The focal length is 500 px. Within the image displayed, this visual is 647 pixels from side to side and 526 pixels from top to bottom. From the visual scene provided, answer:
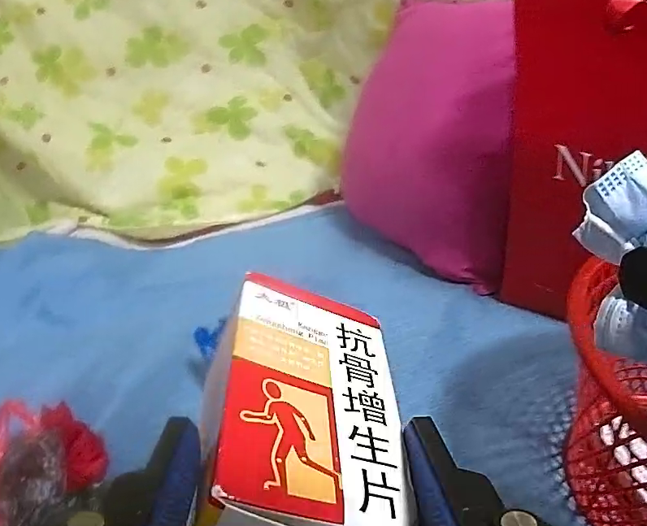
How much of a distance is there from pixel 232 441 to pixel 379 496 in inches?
1.29

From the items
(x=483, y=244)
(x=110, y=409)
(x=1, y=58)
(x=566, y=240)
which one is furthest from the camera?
(x=1, y=58)

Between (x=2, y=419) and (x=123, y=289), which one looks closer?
(x=2, y=419)

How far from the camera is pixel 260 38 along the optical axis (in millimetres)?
976

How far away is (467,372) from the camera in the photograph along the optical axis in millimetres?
443

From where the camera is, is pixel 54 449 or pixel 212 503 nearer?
pixel 212 503

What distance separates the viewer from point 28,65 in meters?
0.858

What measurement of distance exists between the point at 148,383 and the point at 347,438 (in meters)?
0.429

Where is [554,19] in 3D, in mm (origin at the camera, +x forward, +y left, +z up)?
(315, -176, 186)

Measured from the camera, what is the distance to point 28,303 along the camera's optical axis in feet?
2.037

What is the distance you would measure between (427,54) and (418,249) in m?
0.256

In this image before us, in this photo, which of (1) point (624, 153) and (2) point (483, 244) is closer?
(1) point (624, 153)

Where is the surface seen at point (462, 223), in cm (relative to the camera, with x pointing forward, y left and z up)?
(52.8, -15.2, 4.4)

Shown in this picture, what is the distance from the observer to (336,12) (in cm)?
85.0

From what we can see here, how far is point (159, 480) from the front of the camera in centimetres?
7.9

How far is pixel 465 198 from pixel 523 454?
0.275 m

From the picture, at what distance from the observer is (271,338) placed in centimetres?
12.4

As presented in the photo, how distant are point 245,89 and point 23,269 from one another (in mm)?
572

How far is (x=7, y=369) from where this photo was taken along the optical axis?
20.53 inches

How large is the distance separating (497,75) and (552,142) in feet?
0.551

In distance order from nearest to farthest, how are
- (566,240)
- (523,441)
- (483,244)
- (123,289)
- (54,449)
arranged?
(54,449) → (523,441) → (566,240) → (483,244) → (123,289)

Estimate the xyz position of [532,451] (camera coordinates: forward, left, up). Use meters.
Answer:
(0.350, -0.169, -0.146)

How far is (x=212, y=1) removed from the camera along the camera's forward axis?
93.4cm
